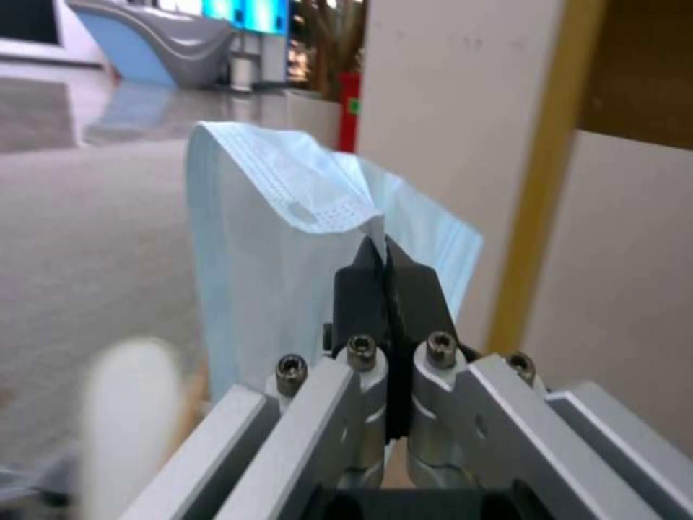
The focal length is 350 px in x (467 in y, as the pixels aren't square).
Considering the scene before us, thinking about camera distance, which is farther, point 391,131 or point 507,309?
point 391,131

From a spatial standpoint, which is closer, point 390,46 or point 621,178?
point 621,178

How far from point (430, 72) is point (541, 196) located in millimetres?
744

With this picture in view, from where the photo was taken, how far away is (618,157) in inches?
30.48

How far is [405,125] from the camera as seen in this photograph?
1026 mm

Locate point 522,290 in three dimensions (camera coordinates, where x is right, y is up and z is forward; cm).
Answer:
(16.0, -2.2, 32.1)

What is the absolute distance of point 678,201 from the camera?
2.417 ft

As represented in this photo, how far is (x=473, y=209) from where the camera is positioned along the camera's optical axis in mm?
973

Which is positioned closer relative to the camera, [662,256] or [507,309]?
[507,309]

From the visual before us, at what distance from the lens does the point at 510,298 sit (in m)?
0.327

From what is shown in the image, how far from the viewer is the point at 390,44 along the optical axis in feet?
3.268

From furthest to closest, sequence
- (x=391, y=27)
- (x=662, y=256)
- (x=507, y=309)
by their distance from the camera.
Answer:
1. (x=391, y=27)
2. (x=662, y=256)
3. (x=507, y=309)

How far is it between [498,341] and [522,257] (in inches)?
2.64

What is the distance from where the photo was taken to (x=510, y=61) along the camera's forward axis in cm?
84.5

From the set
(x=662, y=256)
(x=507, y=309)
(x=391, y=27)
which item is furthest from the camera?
(x=391, y=27)

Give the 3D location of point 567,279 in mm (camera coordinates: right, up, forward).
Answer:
(553, -39, 884)

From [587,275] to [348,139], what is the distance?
814mm

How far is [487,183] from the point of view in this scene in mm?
937

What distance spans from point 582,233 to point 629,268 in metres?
0.111

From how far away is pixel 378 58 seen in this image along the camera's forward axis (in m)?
1.026

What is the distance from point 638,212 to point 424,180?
0.505 meters

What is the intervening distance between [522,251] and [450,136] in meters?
0.708

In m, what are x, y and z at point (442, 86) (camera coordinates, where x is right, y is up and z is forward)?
(0.252, 0.351, 0.946)
